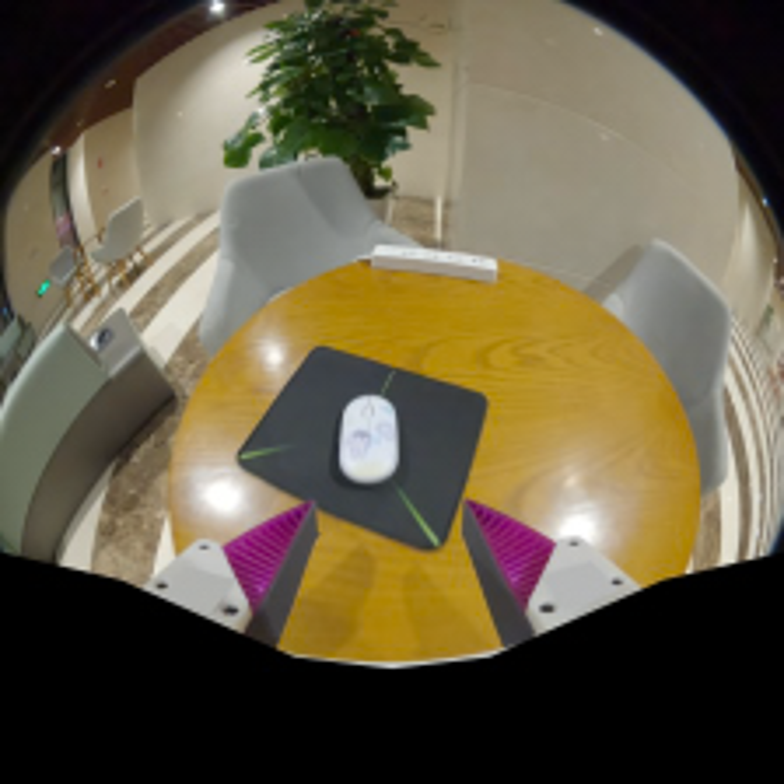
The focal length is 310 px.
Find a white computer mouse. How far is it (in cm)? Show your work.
Pixel: (369, 428)
Opposite edges: (341, 439), (397, 439)
Size in the image = 397 - 341 = 56 px
Actual size ~ 5.7 cm
Depth = focal length * actual size / size in the image = 310 * 5.7 / 56 = 31.6 cm
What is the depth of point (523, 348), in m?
0.432
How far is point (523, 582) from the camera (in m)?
0.081
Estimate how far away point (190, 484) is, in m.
0.293
